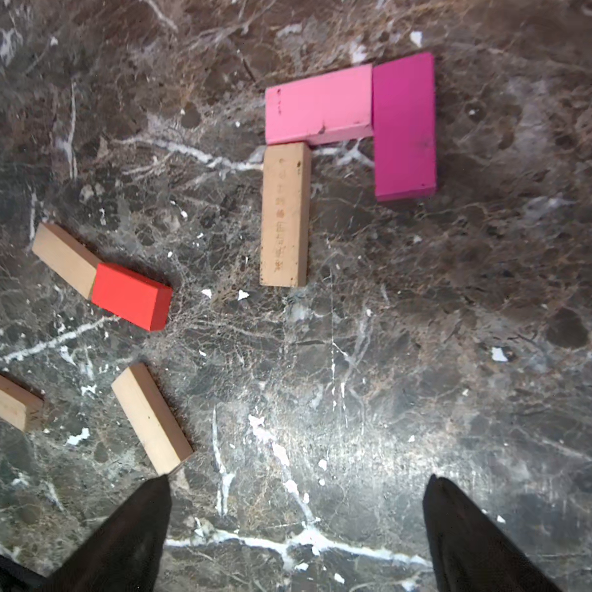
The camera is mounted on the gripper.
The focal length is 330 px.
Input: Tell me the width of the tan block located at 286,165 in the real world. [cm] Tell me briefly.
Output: I'd say 2.7 centimetres.
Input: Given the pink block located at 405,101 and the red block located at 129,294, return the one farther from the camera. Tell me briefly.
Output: My answer is the red block.
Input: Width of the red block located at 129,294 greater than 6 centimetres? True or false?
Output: False.
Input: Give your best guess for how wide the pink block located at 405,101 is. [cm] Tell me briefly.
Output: Maybe 2.9 centimetres.
